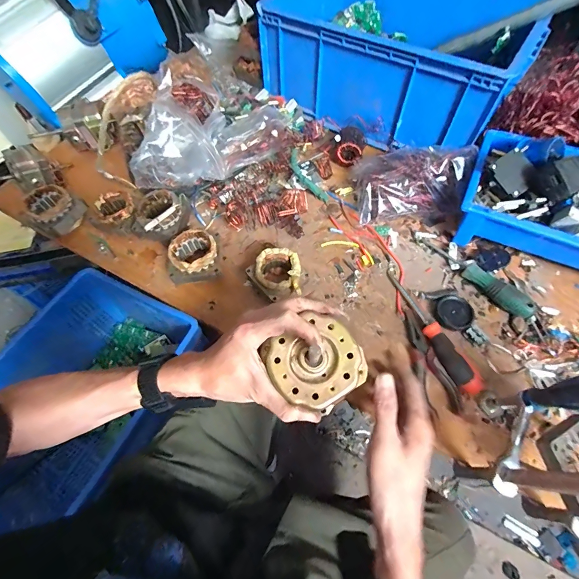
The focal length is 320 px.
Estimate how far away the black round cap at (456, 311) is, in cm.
48.4
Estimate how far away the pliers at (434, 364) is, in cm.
44.9
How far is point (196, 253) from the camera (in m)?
0.49
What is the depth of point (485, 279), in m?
0.49
